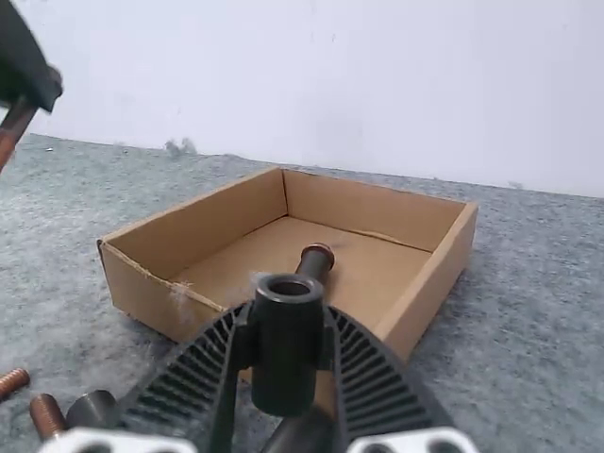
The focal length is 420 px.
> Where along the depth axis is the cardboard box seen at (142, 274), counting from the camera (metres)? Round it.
0.19 m
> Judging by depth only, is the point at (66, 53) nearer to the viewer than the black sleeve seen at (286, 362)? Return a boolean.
False
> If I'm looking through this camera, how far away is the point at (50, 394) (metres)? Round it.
0.19 m
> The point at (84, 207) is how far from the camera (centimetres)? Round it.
36 cm
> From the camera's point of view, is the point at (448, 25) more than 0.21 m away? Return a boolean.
True
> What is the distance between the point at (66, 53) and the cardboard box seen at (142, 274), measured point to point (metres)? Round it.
0.43 m
